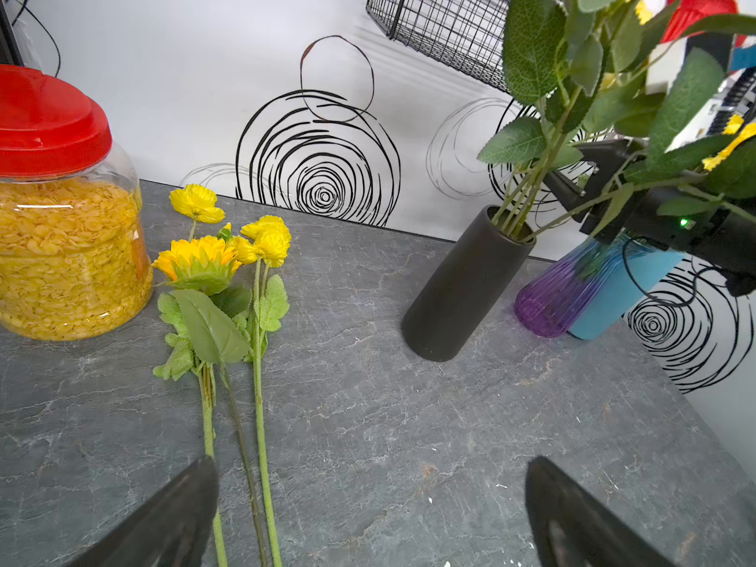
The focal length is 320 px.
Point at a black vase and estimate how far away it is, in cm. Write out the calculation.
Position in the image: (478, 268)
Endpoints: (439, 267), (492, 306)
Apparent size = sqrt((492 - 439)^2 + (306 - 267)^2) = 66 px
Real size: about 7.8 cm
Distance = focal length * real size / apparent size = 320 * 7.8 / 66 = 37.8 cm
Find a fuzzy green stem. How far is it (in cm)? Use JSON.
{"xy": [258, 331], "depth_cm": 38.2}
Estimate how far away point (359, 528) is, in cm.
30.8
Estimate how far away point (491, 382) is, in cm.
49.0
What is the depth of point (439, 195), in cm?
68.4
